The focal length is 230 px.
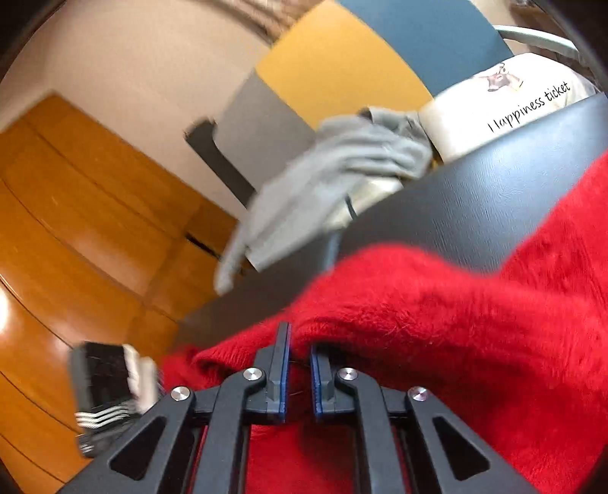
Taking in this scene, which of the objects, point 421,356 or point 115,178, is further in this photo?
point 115,178

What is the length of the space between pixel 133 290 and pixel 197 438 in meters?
1.143

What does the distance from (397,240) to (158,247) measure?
1.198 m

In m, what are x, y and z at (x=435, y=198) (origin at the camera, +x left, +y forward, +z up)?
(-0.125, 0.182, 0.059)

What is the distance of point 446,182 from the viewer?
0.179 meters

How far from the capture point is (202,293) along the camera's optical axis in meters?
1.134

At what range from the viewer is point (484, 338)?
0.231 ft

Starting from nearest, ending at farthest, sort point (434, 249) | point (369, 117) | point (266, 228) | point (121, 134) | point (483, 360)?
point (483, 360)
point (434, 249)
point (369, 117)
point (266, 228)
point (121, 134)

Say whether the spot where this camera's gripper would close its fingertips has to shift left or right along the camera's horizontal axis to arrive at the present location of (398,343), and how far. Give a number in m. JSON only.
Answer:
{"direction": "right", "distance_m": 0.042}

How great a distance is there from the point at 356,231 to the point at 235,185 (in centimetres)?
91.2

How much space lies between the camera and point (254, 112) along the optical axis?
698 mm

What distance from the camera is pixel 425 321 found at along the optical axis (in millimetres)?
89

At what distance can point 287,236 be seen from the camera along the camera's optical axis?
1.998 feet

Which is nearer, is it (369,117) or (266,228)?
(369,117)

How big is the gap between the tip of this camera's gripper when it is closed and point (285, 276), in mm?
199

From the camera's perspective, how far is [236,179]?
0.997 metres

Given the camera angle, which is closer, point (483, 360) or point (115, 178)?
point (483, 360)

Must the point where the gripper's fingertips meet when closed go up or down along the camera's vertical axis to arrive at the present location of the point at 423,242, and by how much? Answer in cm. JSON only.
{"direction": "up", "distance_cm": 5.4}

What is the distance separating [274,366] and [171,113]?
4.487 ft

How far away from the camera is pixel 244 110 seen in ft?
2.322

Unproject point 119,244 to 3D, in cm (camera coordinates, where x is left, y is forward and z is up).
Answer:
(90.9, 91.7, 9.5)

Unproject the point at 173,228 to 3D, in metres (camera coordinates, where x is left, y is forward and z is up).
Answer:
(0.702, 1.151, 0.194)

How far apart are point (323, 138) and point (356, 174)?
0.207 m

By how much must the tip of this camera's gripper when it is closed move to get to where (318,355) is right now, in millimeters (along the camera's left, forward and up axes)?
(-7, -37, -2)

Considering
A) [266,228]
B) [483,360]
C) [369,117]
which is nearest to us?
[483,360]

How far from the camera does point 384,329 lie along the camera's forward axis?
0.091 m

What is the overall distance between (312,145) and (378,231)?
0.603 meters
